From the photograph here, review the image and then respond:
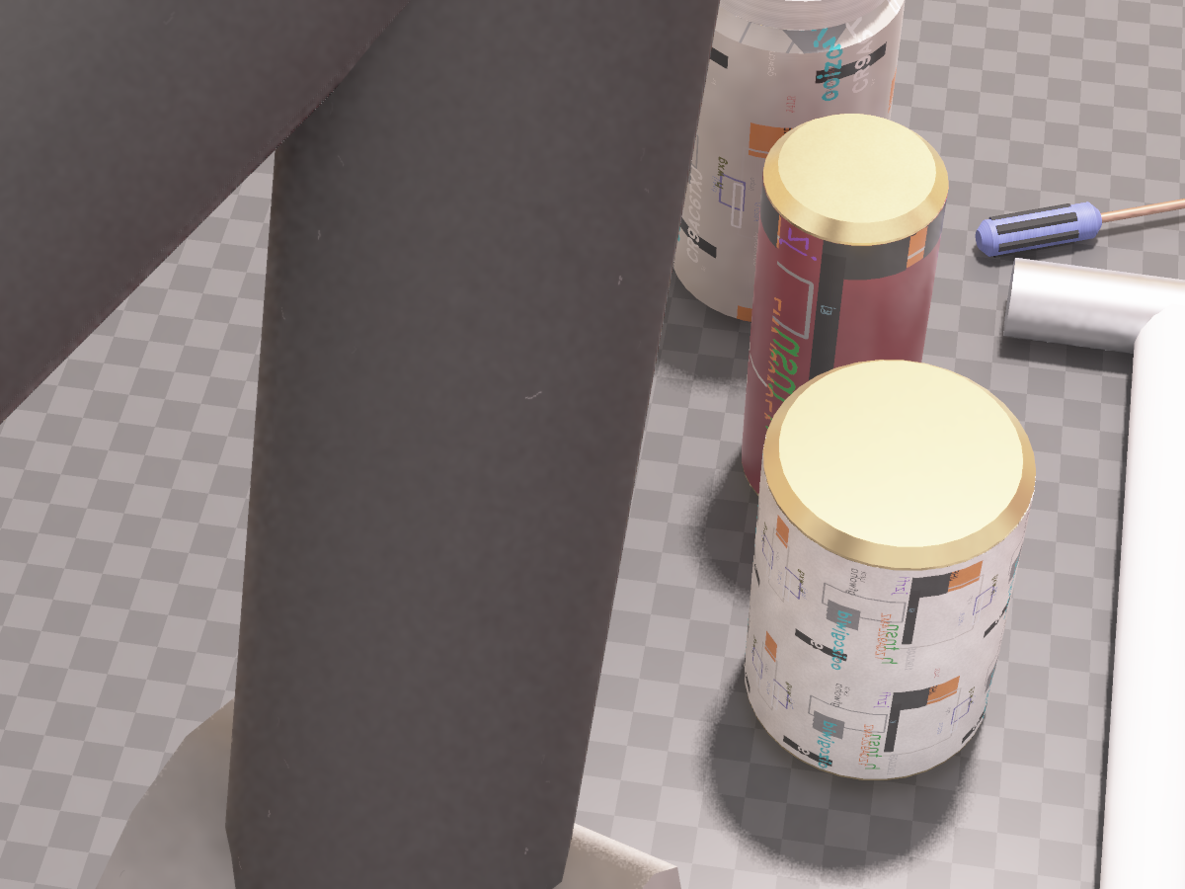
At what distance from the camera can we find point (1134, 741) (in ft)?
2.407

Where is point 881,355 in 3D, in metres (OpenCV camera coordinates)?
(0.085, -0.026, 0.752)

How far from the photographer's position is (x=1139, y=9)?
3.210 feet

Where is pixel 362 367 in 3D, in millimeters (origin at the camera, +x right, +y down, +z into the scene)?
(-39, -13, 430)

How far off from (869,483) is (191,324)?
0.286 metres

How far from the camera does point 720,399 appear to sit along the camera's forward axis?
84.9cm

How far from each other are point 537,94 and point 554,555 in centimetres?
9.4

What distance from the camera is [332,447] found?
441 mm

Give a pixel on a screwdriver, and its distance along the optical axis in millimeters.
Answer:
(1054, 226), 886 millimeters

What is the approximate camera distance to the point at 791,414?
69.9 centimetres

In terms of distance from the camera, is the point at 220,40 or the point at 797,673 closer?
the point at 220,40

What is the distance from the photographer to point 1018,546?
2.278 ft

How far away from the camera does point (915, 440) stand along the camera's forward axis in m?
0.693

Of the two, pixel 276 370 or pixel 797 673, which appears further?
pixel 797 673

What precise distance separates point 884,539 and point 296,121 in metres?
0.303

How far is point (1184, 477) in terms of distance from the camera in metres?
0.796

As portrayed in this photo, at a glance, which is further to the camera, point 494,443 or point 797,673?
point 797,673

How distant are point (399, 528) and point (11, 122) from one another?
0.107m
